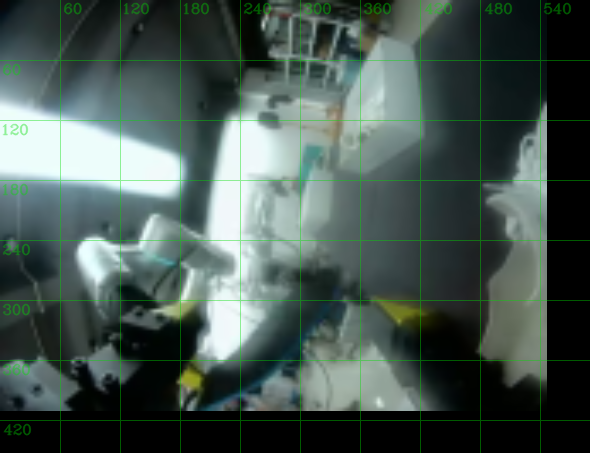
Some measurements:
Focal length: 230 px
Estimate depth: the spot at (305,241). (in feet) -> That's 14.7 ft.
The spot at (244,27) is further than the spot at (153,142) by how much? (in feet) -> Around 2.4 ft deeper.
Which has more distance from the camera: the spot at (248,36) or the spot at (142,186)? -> The spot at (248,36) is further.
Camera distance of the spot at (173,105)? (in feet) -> Maybe 11.5 ft.
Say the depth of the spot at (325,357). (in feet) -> Estimated at 9.6 ft.
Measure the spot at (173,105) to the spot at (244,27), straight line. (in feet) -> 8.6 ft
